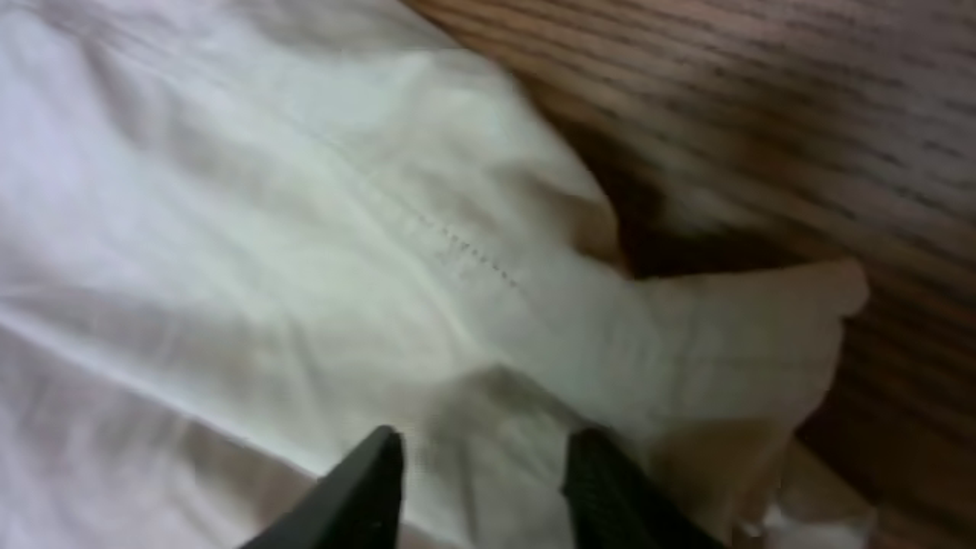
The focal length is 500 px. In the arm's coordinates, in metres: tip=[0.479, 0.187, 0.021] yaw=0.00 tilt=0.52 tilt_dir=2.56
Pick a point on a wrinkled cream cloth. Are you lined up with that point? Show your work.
Wrinkled cream cloth: pixel (307, 218)
Going straight down, the gripper lands at: (517, 418)
Gap right in the image ~ -0.062 m
Gap up in the image ~ 0.043 m
Image right, in the arm's axes = (cos(yaw), sin(yaw)) = (cos(0.00), sin(0.00)) = (1.000, 0.000)
Image up, in the arm's axes = (-sin(yaw), cos(yaw)) = (0.000, 1.000)
Move = gap right * image right + gap up * image up = -0.062 * (1.000, 0.000) + 0.043 * (0.000, 1.000) = (-0.062, 0.043) m
New position = tip + move = (0.479, 0.187) + (-0.062, 0.043) = (0.417, 0.230) m
Distance to move = sqrt((-0.062)**2 + 0.043**2) = 0.075 m
Lined up (within 0.02 m)? 0.075 >= 0.02, so no
